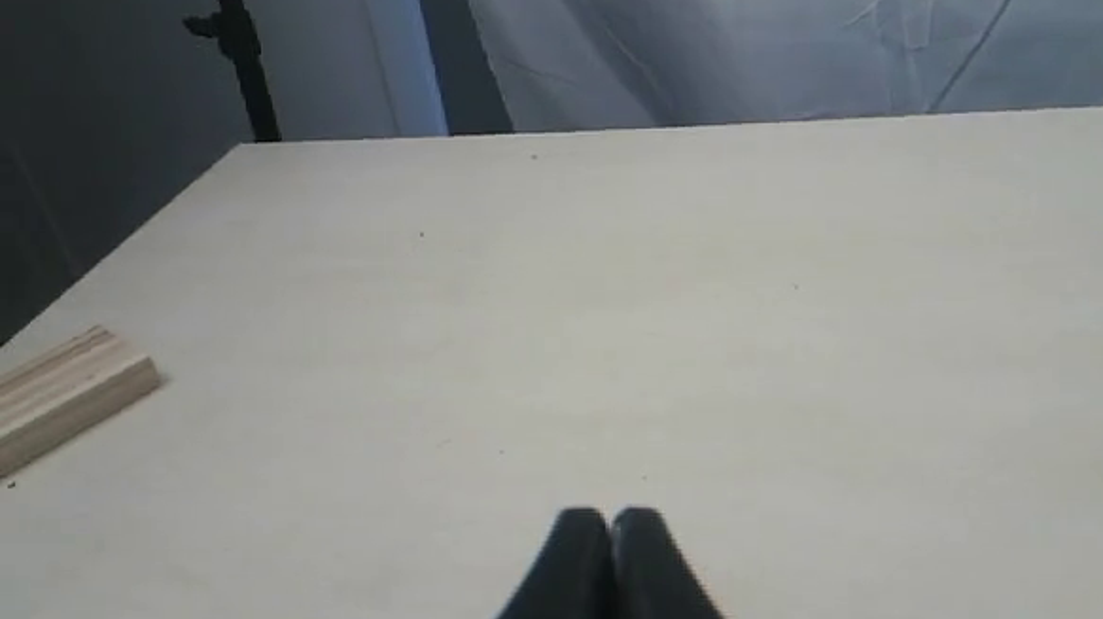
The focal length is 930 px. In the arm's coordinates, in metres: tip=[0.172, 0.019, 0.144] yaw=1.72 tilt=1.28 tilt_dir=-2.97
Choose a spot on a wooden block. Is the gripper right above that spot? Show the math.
Wooden block: at (67, 392)
Spot straight below the gripper: below the picture
Error right in the picture: about -0.263 m
Error up in the picture: about 0.249 m
Picture right, in the arm's axes = (cos(yaw), sin(yaw)) = (cos(1.72), sin(1.72)) = (-0.149, 0.989)
Picture up, in the arm's axes = (-sin(yaw), cos(yaw)) = (-0.989, -0.149)
Move = error right * picture right + error up * picture up = -0.263 * (-0.149, 0.989) + 0.249 * (-0.989, -0.149) = (-0.207, -0.297) m
Goal = tip + move = (0.172, 0.019) + (-0.207, -0.297) = (-0.035, -0.278) m
Length of the move = sqrt((-0.207)^2 + (-0.297)^2) = 0.362 m
Lined up (within 0.02 m)? 0.362 >= 0.02, so no
